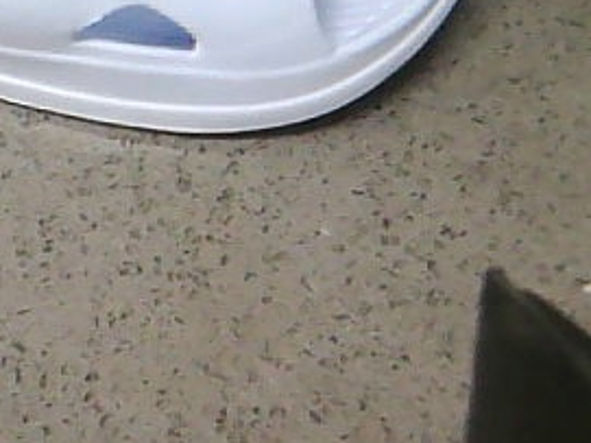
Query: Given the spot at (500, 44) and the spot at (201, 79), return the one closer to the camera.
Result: The spot at (201, 79).
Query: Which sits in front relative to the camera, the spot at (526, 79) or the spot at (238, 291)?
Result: The spot at (238, 291).
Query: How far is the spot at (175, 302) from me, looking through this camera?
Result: Approx. 264 millimetres.
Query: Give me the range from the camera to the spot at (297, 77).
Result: Approx. 273 millimetres.
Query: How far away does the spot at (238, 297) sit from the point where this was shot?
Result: Approx. 266 millimetres.
